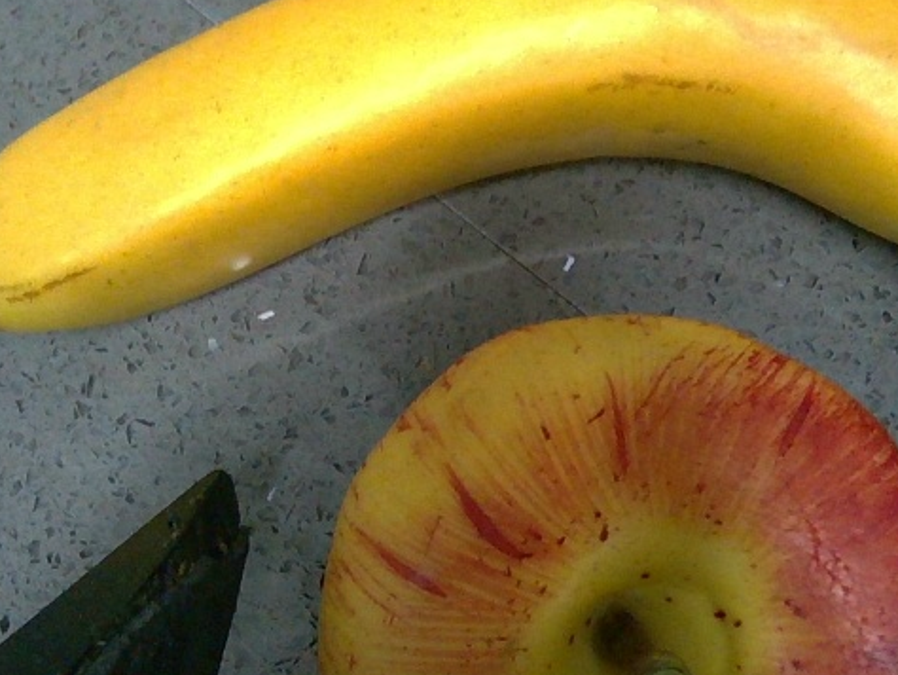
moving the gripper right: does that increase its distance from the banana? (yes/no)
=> No
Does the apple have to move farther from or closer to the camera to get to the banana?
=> farther
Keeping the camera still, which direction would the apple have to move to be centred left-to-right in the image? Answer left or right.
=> left
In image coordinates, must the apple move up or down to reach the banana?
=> up
